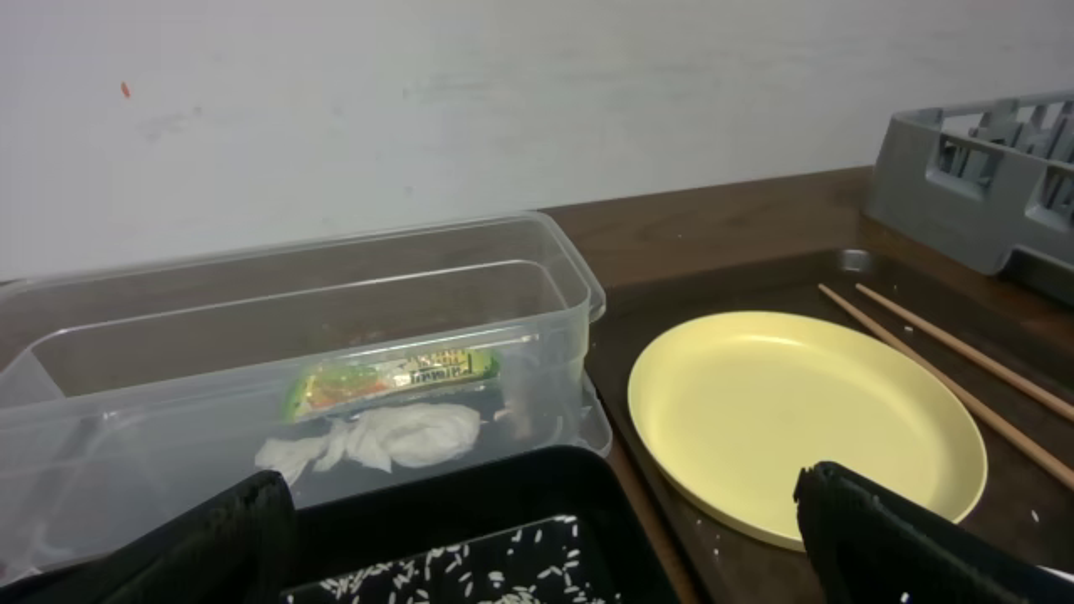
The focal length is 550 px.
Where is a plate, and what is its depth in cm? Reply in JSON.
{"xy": [769, 393], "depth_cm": 34.3}
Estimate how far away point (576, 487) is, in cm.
26.4
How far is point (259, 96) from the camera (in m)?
0.50
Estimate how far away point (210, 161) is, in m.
0.52
